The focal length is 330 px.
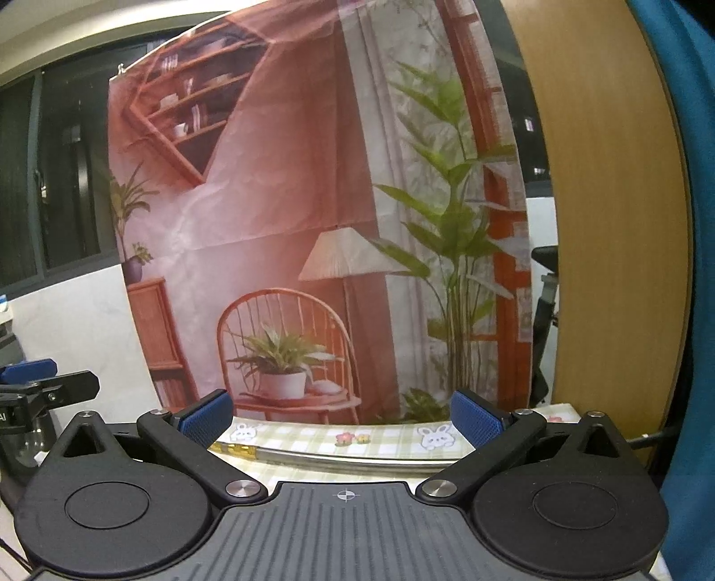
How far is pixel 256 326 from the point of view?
926mm

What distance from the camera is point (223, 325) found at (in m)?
0.943

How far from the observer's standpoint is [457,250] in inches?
30.86

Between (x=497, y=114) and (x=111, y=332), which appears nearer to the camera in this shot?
(x=497, y=114)

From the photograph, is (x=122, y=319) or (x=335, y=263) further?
(x=122, y=319)

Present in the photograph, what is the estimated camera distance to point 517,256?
759mm

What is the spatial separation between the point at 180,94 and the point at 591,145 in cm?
107.4

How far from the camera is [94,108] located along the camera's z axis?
1166 millimetres

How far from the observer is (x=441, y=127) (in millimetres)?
710

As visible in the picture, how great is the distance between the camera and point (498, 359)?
0.829 meters

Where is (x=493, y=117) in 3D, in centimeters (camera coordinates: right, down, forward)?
(38.0, -49.6, 67.7)

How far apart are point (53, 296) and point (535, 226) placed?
2151 mm

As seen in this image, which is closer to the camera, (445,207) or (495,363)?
(445,207)

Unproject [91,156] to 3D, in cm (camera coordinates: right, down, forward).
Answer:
(-129.9, -82.0, 123.5)

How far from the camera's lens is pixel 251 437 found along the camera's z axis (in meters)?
0.750

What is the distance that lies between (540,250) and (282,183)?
817 mm

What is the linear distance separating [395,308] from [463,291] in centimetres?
18.0

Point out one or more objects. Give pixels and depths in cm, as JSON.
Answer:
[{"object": "table", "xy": [313, 435], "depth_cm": 73.7}]
